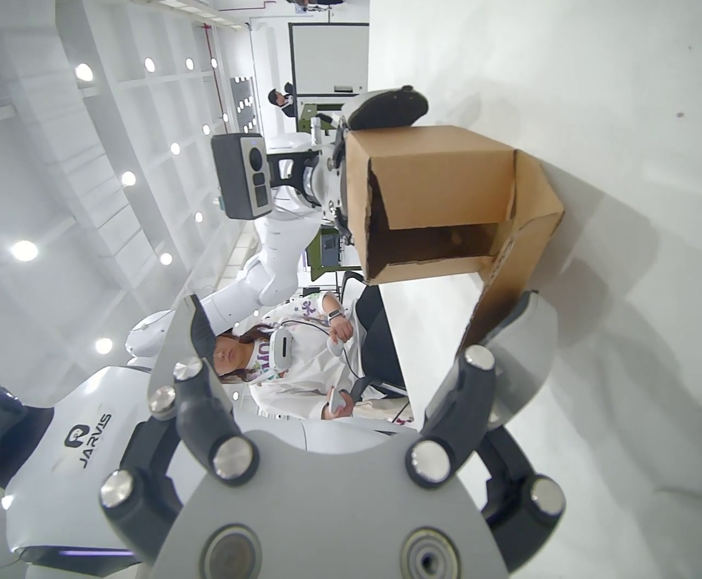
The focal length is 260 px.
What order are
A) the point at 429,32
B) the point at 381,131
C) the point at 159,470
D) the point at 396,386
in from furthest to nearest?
1. the point at 396,386
2. the point at 429,32
3. the point at 381,131
4. the point at 159,470

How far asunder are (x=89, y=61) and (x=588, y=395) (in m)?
6.154

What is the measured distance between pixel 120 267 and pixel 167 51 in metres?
4.095

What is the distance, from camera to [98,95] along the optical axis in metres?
3.706

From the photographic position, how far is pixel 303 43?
1.298 m

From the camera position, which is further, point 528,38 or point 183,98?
point 183,98

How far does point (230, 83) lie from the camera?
5682mm

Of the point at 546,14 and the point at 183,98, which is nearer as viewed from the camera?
the point at 546,14

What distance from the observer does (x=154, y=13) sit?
4.174 m

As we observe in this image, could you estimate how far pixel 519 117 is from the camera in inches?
5.22

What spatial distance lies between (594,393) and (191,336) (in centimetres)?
15.9

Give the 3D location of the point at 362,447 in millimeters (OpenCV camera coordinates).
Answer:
(26, 314, 460)

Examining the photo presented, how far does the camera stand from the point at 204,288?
543.0 centimetres

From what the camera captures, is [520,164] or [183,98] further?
[183,98]

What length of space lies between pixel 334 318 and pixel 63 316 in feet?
15.661

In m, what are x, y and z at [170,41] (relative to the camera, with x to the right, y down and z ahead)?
(-3.376, -4.388, 4.574)

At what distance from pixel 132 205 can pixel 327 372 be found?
17.773ft

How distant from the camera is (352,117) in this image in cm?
18.3

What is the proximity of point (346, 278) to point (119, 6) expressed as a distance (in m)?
6.065

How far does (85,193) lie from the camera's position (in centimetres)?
366.5

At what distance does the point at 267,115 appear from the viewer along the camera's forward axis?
18.824 feet

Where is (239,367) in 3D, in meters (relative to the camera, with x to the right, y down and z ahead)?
(-0.405, 0.348, 0.954)

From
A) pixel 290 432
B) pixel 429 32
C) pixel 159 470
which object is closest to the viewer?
pixel 159 470
